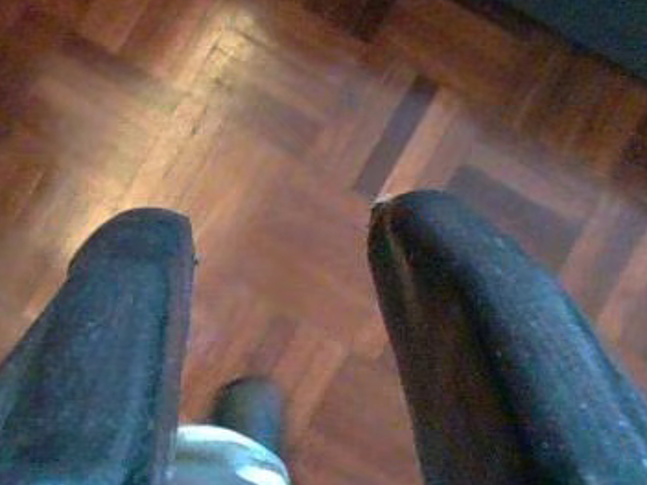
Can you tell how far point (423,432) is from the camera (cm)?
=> 8.5cm
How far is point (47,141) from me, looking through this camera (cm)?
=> 66.5cm
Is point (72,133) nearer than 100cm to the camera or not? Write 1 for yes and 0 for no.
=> 1
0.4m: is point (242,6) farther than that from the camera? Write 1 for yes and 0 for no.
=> 1
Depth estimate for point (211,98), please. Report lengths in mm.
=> 680mm
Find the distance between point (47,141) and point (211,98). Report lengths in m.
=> 0.157m
